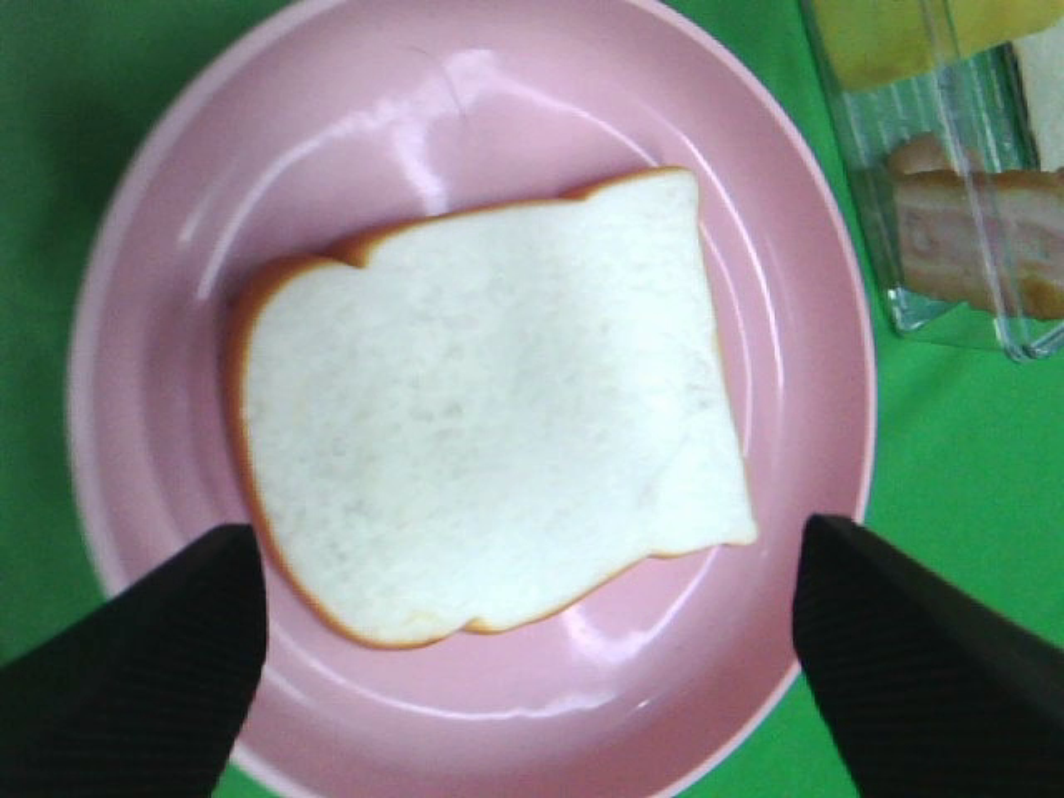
Input: From this photo, how wide is the bread located at 482,414? Tell me briefly.
Output: 0.127 metres, roughly.
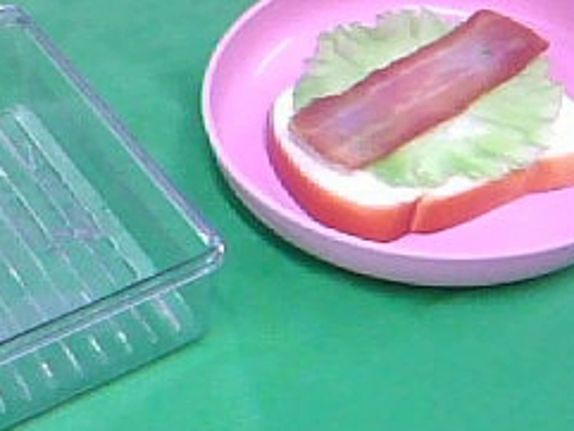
Input: From this photo, how wide is the sandwich located at 422,120? Tell me briefly.
Output: 0.130 metres, roughly.
